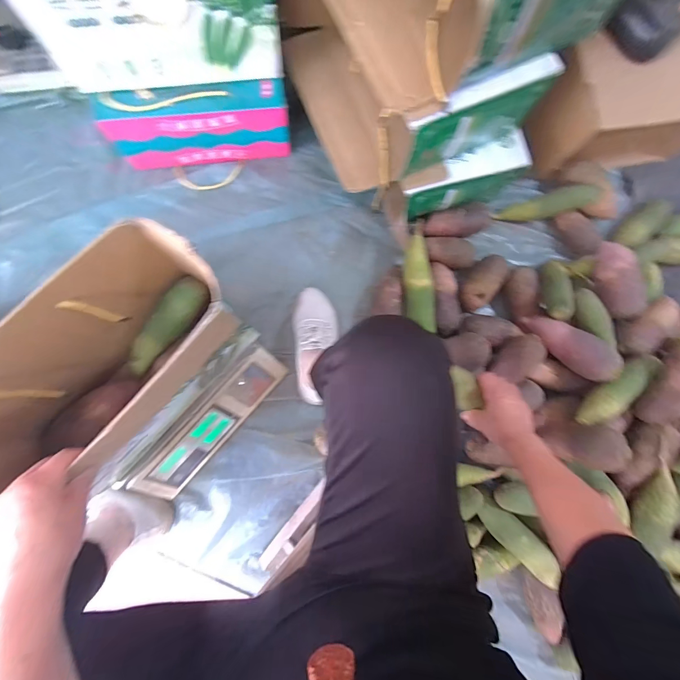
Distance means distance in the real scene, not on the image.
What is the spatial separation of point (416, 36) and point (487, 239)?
0.432 m

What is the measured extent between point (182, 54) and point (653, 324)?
103.3cm

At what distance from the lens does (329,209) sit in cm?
75.8

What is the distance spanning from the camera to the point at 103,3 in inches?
18.20

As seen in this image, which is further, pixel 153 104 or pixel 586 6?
pixel 153 104

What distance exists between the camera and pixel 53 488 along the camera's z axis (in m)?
0.290

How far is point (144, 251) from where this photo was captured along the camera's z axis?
15.42 inches

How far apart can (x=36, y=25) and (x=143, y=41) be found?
0.138 meters

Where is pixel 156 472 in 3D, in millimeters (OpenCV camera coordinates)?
(-338, 242, 597)

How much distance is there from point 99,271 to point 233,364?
0.890 ft

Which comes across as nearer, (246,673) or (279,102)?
(246,673)

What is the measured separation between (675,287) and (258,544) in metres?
1.272

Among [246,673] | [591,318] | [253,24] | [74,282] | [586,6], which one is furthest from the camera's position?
[591,318]

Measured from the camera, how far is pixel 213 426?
2.088 ft

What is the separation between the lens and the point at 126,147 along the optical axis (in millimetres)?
642

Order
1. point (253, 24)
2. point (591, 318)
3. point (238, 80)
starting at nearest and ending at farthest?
point (253, 24) → point (238, 80) → point (591, 318)

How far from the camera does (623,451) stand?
570mm

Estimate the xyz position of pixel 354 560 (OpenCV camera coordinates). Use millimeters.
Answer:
(15, 236, 347)

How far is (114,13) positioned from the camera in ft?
1.555

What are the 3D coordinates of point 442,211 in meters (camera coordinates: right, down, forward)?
(0.221, -0.276, 0.701)

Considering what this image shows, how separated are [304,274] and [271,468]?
0.421 meters

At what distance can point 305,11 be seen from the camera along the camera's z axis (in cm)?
63.8

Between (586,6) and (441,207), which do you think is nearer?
(586,6)
